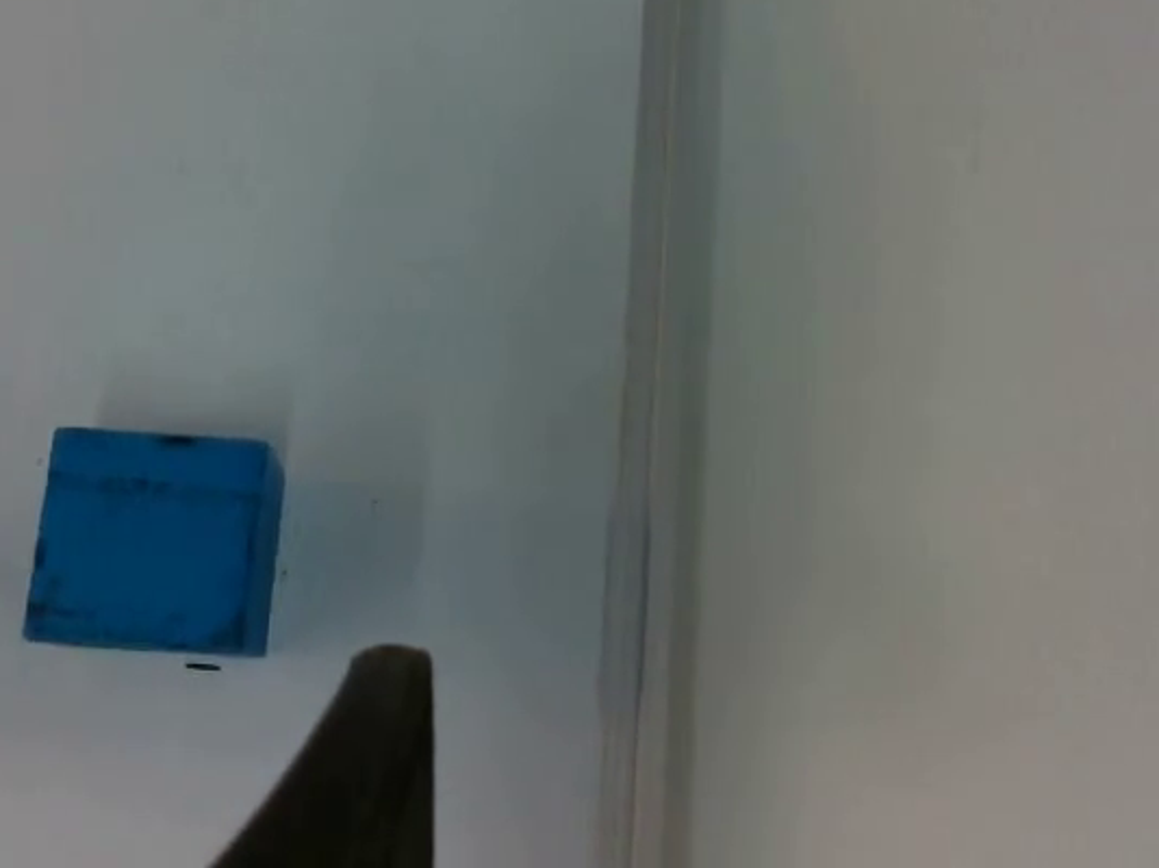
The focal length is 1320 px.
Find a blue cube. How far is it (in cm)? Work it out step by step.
Pixel: (157, 521)
Edge pixels: (146, 647), (162, 435)
Span in the image = √((162 - 146)² + (647 - 435)²) = 213 px
Real span ≈ 4.8 cm
Depth = focal length · real span / span in the image = 1320 · 4.8 / 213 = 29.7 cm
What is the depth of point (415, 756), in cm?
9.6
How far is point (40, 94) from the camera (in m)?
0.38
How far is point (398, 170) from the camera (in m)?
0.38
